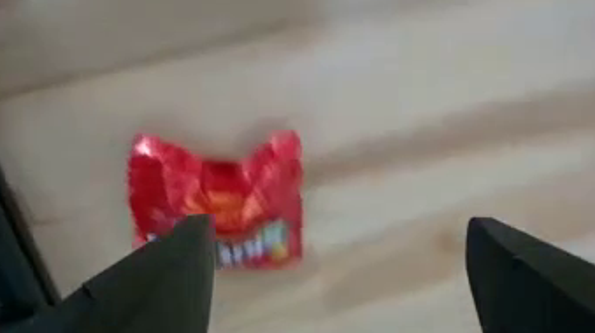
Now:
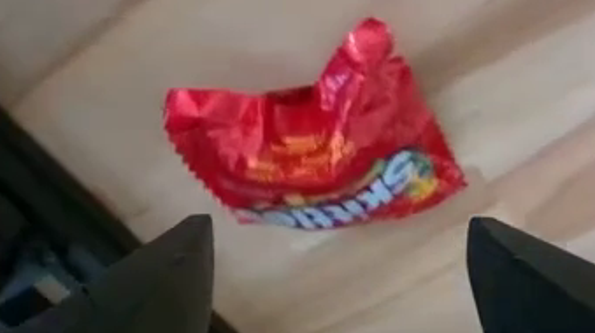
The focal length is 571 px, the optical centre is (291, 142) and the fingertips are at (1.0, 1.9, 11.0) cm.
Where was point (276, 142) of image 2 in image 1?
[204, 193]
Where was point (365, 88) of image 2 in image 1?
[276, 175]
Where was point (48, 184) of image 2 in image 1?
out of view
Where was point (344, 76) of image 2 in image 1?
[265, 163]
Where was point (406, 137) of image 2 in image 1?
[284, 214]
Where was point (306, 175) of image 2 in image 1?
[222, 221]
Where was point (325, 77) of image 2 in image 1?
[250, 160]
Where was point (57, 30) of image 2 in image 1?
[52, 63]
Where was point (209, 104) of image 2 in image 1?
[168, 153]
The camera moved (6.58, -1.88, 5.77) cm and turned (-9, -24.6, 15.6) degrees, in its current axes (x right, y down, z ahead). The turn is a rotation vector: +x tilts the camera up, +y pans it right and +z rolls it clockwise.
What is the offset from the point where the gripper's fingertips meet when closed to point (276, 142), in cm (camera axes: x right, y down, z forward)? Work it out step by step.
Same point in image 1: (204, 193)
Lens distortion: small
With the camera's turn undone = (204, 193) rotated by (9, 24.6, -15.6) degrees = (456, 91)
Parallax in x = 456 - 276 = 180 px
Pixels from centre = 456 - 291 = 165 px
Depth = (focal length · move right - pixels from centre · move ahead) / parallax = (571 · 6.58 - 165 · 5.77) / 180 = (3757.18 - 952.05) / 180 = 2805.13 / 180 = 15.6 cm
Right of the camera = (x - centre x) · depth / focal length = (276 - 291) · 15.6 / 571 = -0.4 cm
Down from the camera = (y - centre y) · depth / focal length = (142 - 142) · 15.6 / 571 = 0.0 cm
From the fingertips = (right, down, depth) - fingertips = (-0.4, 0.0, 15.6) - (1.0, 1.9, 11.0) = (-1.4, -1.9, 4.6) cm
Between the fingers? no
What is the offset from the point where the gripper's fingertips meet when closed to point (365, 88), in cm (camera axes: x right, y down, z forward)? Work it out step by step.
Same point in image 1: (276, 175)
Lens distortion: small
With the camera's turn undone = (276, 175) rotated by (9, 24.6, -15.6) degrees = (530, 51)
Parallax in x = 530 - 365 = 165 px
Pixels from centre = 530 - 291 = 239 px
Depth = (focal length · move right - pixels from centre · move ahead) / parallax = (571 · 6.58 - 239 · 5.77) / 165 = (3757.18 - 1379.03) / 165 = 2378.15 / 165 = 14.4 cm
Right of the camera = (x - centre x) · depth / focal length = (365 - 291) · 14.4 / 571 = 1.9 cm
Down from the camera = (y - centre y) · depth / focal length = (88 - 142) · 14.4 / 571 = -1.4 cm
From the fingertips = (right, down, depth) - fingertips = (1.9, -1.4, 14.4) - (1.0, 1.9, 11.0) = (0.9, -3.3, 3.4) cm
Between the fingers? no
